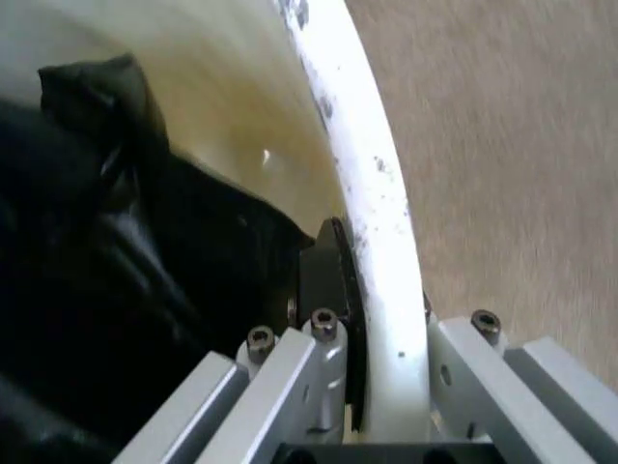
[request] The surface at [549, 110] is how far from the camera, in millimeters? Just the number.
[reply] 379
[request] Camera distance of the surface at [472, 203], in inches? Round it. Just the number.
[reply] 16
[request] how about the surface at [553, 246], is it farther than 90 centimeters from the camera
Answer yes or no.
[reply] No.
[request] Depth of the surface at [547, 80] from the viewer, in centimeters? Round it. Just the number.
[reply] 38
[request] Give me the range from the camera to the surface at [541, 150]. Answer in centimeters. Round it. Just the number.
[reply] 38
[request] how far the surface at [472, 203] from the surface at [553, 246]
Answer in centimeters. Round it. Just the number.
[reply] 10
